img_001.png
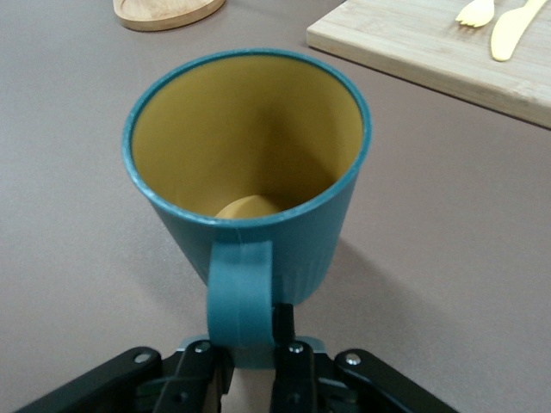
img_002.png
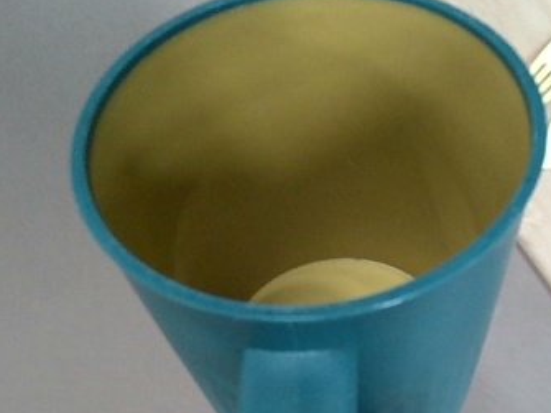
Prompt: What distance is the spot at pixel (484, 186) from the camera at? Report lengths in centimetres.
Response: 13.5 cm

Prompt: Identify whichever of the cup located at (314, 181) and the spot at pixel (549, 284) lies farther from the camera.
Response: The spot at pixel (549, 284)

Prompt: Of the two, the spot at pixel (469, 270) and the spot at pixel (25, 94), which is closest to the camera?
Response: The spot at pixel (469, 270)

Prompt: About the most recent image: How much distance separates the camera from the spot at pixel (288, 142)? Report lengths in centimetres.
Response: 16.1 cm

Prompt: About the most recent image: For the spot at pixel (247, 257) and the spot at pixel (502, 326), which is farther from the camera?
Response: The spot at pixel (502, 326)

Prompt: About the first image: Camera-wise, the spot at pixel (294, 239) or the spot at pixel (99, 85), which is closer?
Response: The spot at pixel (294, 239)

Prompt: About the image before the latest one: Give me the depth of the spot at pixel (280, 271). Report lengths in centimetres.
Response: 12.5 cm

